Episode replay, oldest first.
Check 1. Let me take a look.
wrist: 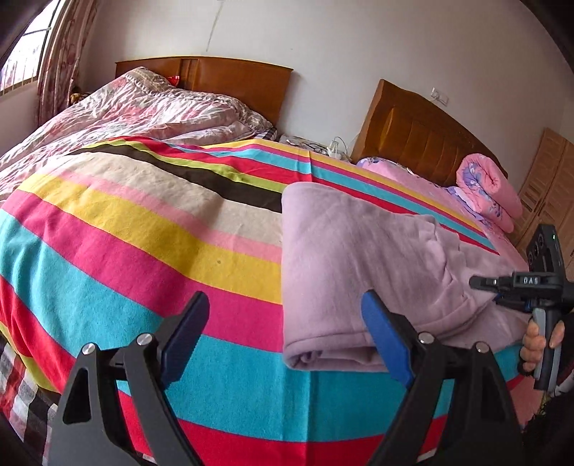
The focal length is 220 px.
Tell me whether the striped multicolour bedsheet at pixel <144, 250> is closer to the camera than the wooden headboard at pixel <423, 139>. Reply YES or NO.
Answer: YES
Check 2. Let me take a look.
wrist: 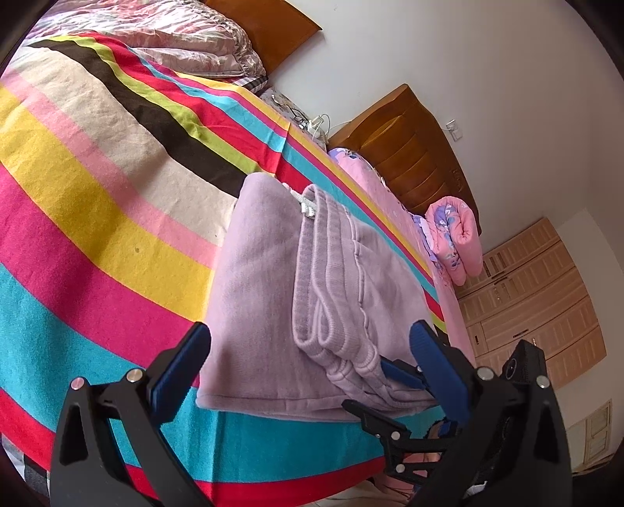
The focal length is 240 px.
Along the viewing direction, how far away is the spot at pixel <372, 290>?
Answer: ~8.5 in
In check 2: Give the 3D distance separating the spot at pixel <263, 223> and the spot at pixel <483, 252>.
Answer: ~121.8 in
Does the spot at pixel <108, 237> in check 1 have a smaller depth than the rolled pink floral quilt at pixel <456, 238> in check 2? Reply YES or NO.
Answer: YES
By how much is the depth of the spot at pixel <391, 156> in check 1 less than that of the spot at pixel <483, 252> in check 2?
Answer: 40.6 in
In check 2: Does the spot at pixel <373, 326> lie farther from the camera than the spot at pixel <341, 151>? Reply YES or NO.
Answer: NO
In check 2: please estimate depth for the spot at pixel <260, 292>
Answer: ~6.0 in
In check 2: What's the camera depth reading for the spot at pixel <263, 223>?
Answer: ~7.2 in
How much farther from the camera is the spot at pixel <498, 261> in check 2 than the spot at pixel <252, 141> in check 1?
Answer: 69.9 in
